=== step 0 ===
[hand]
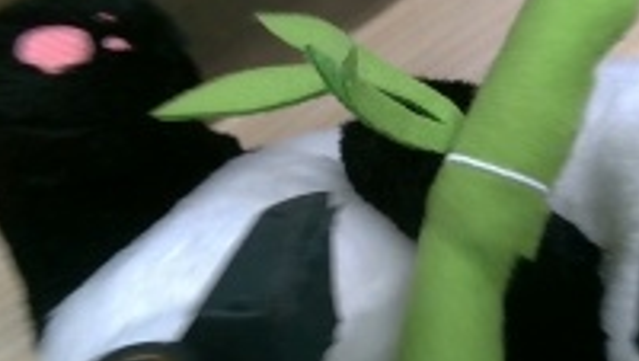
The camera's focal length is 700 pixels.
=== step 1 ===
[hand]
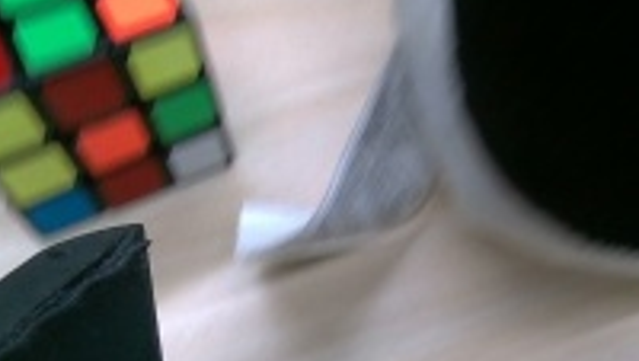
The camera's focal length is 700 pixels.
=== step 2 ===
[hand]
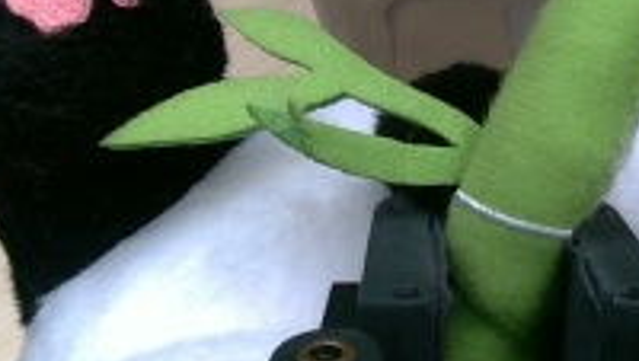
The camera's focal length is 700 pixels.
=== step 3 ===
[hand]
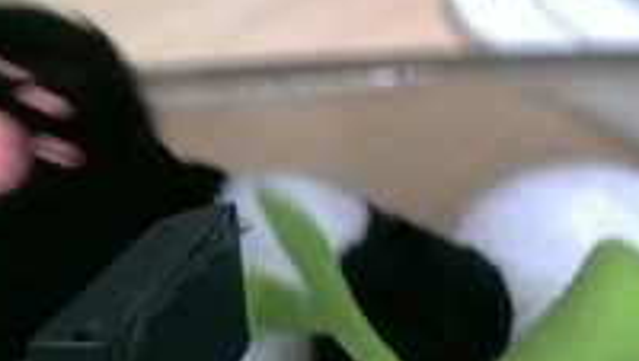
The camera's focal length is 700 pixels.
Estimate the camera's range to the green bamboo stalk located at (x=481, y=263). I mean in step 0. around 12.7 cm
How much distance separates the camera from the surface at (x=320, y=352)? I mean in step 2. around 7.1 cm
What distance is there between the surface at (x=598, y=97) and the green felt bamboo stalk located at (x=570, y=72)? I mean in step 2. around 0.5 cm
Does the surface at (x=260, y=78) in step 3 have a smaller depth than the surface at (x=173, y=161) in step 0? yep
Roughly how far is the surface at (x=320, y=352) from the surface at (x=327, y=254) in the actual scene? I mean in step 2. around 3.6 cm
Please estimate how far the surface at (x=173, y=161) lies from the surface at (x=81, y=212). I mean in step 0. around 2.4 cm
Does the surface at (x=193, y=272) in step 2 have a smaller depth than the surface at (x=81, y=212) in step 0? yep
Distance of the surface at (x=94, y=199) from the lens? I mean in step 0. around 17.2 cm
